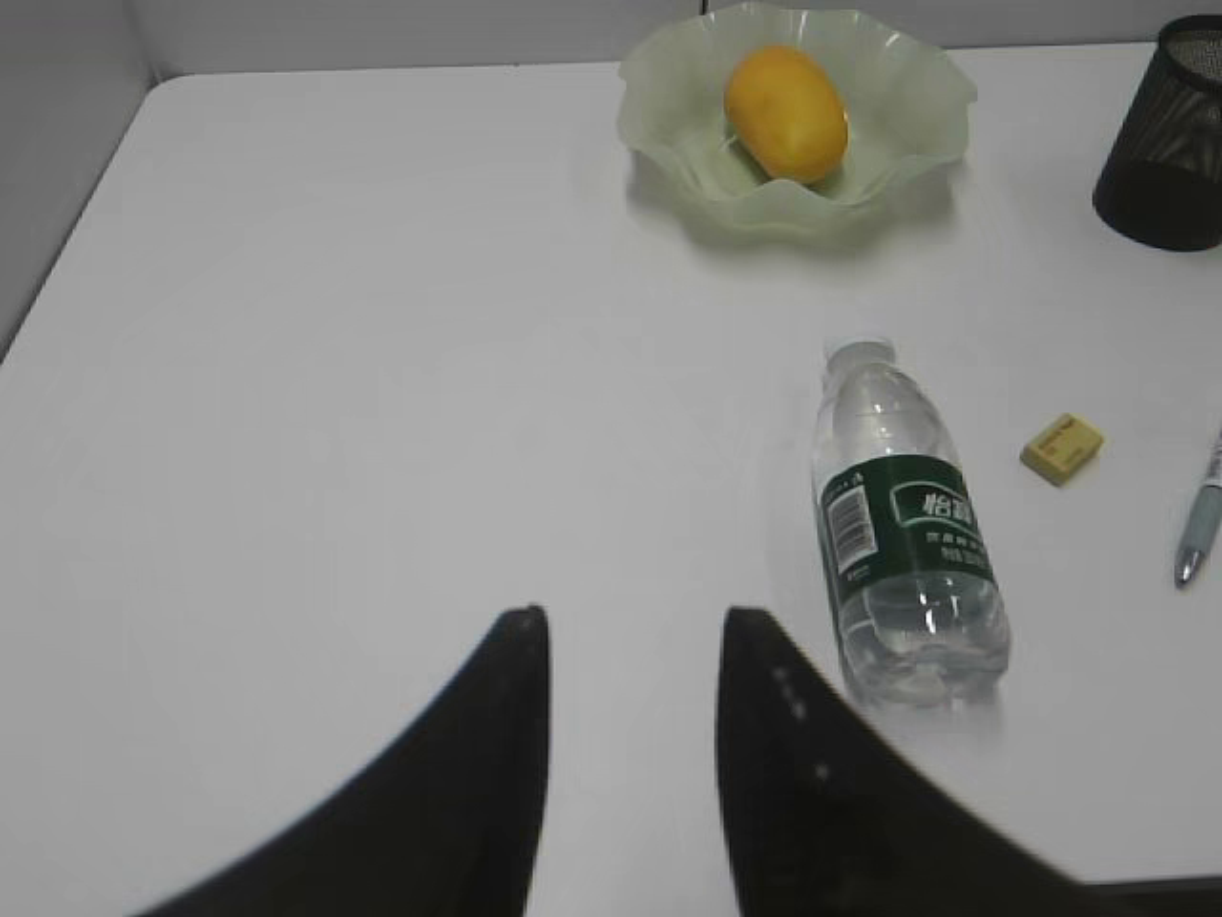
Please work out how wide the yellow eraser is. -> 2.2 centimetres
What gripper opening do I need for the bottle? -> 5.8 centimetres
In the real world, how long is the yellow eraser? -> 3.4 centimetres
